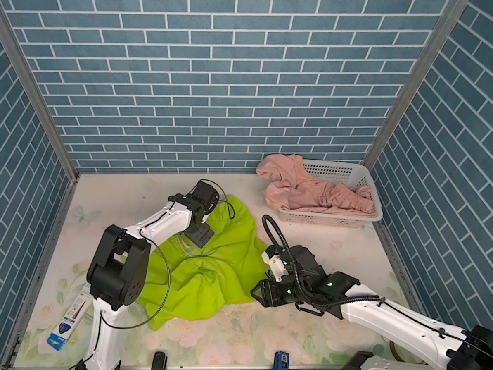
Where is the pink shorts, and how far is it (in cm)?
(287, 185), 110.2 cm
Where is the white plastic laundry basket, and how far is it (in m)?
(356, 175), 1.149 m
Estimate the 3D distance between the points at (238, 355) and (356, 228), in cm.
60.3
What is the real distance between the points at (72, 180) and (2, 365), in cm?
70.1
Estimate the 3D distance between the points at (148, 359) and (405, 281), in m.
0.847
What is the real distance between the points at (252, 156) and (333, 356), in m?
0.742
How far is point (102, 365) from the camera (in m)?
0.625
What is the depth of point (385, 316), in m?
0.517
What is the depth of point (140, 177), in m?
1.249
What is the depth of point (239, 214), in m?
1.096
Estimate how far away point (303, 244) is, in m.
1.041
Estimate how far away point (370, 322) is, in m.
0.541
